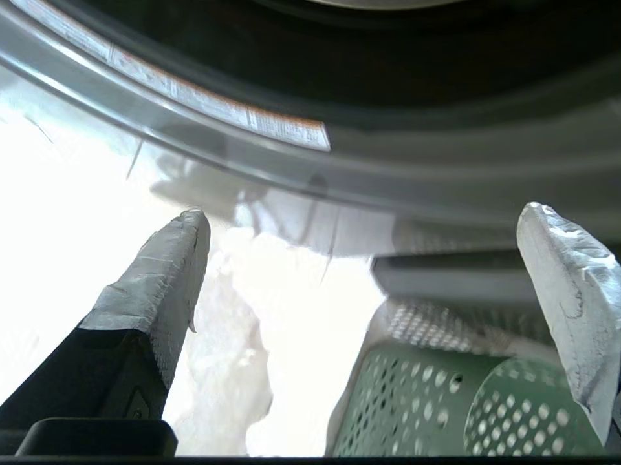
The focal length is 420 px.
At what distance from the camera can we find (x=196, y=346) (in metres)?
0.648

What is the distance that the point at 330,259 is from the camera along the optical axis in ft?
2.380

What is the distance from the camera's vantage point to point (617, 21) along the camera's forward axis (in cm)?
20.6

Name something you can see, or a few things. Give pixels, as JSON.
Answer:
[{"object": "green laundry basket", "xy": [432, 407]}]

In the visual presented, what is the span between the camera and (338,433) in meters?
0.690

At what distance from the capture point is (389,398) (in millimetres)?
646

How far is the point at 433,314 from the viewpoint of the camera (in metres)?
0.708

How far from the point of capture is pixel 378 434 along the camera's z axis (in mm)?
628
